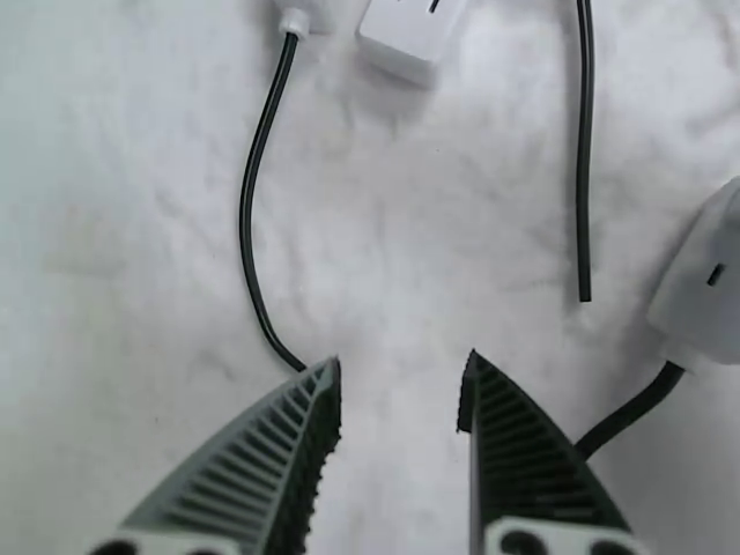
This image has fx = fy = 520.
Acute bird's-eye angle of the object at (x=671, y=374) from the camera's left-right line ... 43°
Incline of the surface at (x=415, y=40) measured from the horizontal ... 4°
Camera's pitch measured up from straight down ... 11°
